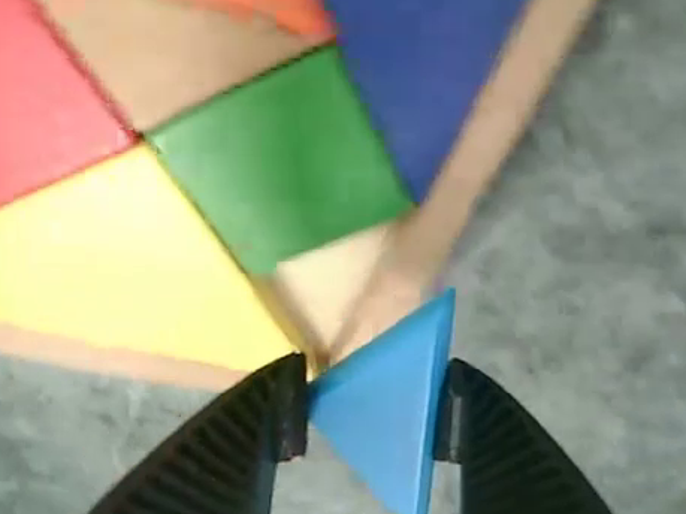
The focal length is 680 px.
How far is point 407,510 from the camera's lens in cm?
11.8

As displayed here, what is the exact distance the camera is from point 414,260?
0.142m

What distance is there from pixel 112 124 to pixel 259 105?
0.026m

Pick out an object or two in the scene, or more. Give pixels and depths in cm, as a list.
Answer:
- blue triangle (396, 408): 11.5 cm
- green square (284, 154): 12.6 cm

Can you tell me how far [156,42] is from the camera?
11.4 cm

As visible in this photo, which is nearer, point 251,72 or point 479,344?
point 251,72

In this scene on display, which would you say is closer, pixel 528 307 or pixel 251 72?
pixel 251 72

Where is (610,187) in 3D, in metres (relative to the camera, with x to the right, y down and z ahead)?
(0.057, -0.015, 0.144)

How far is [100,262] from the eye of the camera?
144 millimetres

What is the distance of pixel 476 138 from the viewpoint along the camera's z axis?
0.125 m

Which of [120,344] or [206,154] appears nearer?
[206,154]

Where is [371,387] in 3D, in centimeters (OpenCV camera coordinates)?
(0.5, 2.3, 11.7)

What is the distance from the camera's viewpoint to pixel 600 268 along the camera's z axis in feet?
0.519

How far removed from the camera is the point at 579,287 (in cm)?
16.2

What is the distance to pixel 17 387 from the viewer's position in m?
0.174

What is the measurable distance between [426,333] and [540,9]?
0.057 meters

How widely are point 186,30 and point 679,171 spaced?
0.104 metres

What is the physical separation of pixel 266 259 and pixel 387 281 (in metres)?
0.026
